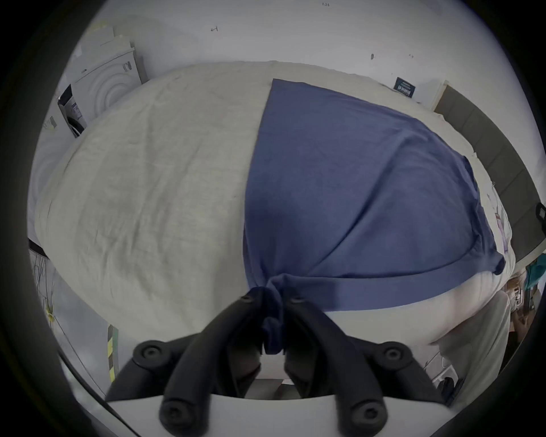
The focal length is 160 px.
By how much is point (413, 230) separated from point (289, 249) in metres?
0.148

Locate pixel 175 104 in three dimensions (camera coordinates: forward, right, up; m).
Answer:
(0.263, -0.226, 0.264)

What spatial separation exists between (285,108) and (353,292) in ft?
0.950

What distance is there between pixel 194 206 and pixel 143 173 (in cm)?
10.7

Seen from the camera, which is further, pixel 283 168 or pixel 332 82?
pixel 332 82

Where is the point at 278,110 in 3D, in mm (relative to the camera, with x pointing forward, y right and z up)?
(236, 8, 186)

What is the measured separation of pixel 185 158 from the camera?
0.574 ft

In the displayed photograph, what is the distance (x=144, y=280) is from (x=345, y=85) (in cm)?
67.8

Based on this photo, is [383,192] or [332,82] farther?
[332,82]

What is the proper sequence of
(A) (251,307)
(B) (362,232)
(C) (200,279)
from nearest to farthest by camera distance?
(A) (251,307), (C) (200,279), (B) (362,232)

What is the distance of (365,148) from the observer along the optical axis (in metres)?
0.199

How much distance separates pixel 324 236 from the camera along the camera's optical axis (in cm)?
13.6

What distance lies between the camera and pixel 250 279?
0.387 ft

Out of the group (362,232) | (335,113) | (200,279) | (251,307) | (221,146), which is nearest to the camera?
(251,307)

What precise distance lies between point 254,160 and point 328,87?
0.379 meters

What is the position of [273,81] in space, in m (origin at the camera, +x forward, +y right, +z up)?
(0.318, -0.001, 0.356)

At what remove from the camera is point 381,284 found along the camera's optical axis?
0.384 feet

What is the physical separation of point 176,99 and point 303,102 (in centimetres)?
30.5

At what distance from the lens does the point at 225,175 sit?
16.4cm

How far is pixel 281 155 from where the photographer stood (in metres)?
0.179

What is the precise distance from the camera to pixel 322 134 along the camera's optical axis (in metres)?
0.207

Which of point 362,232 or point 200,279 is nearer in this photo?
point 200,279

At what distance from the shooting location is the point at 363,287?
11.7 cm
